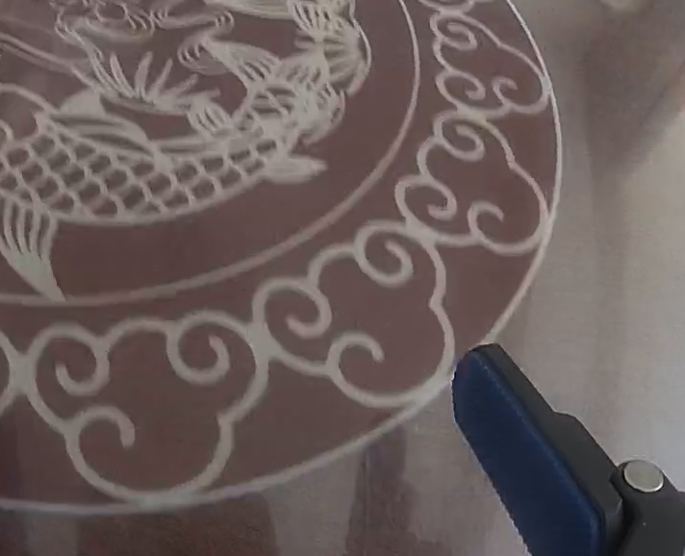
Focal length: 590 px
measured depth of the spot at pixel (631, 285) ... 17.5 centimeters
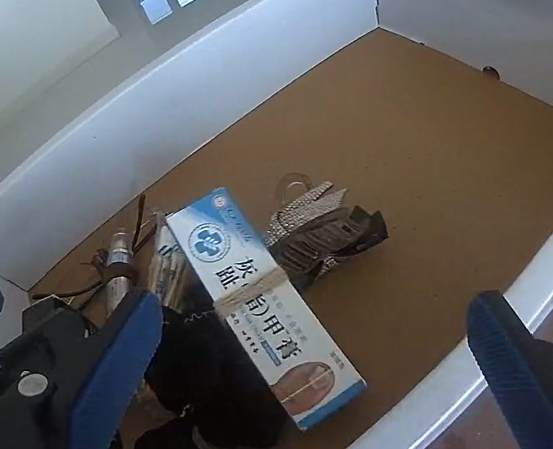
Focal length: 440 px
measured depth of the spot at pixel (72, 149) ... 33.5 centimeters
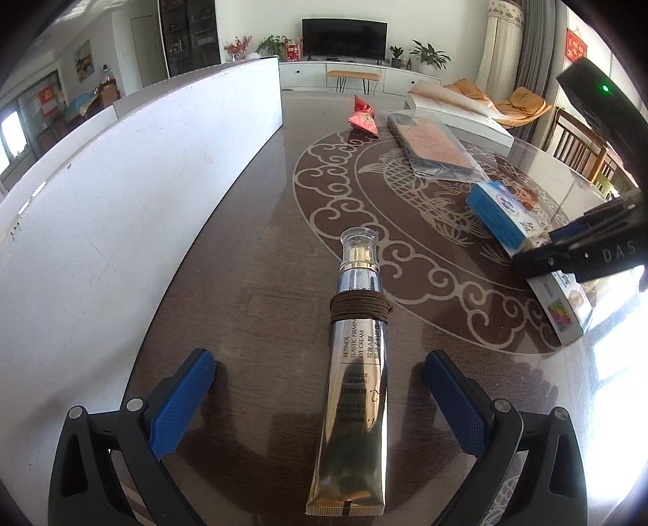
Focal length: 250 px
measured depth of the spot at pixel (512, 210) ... 12.9 centimeters
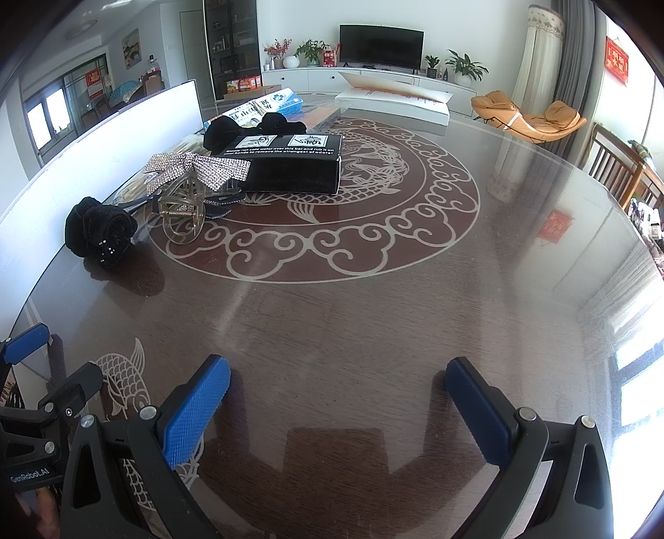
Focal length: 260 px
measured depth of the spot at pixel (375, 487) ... 7.9 centimeters
